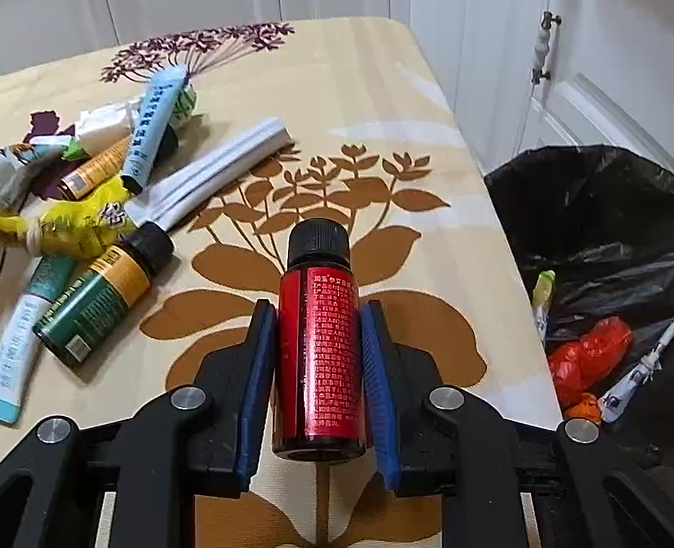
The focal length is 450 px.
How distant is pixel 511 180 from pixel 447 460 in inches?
11.81

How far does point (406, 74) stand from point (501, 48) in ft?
1.747

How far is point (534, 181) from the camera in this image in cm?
34.0

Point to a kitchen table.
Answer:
(376, 85)

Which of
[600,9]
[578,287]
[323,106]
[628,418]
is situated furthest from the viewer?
[600,9]

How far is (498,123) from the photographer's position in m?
0.767

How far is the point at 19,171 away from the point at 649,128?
0.596 meters

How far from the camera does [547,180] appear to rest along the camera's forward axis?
1.129ft

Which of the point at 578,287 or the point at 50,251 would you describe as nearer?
the point at 50,251

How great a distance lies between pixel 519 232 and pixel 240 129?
0.250 metres

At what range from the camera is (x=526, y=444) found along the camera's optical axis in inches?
2.98

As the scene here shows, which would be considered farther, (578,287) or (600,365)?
(578,287)

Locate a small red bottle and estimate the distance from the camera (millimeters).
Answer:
(318, 345), 110 millimeters

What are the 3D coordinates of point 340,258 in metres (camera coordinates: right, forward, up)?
(0.001, 0.130, 0.004)

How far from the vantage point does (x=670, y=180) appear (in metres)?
0.309

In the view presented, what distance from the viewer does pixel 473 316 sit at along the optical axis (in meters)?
0.162

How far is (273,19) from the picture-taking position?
990mm

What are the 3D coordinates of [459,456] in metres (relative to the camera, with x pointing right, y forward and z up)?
(0.021, 0.070, -0.032)

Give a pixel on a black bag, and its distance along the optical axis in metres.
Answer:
(636,244), 0.349 metres

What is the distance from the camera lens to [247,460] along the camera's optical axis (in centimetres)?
7.2
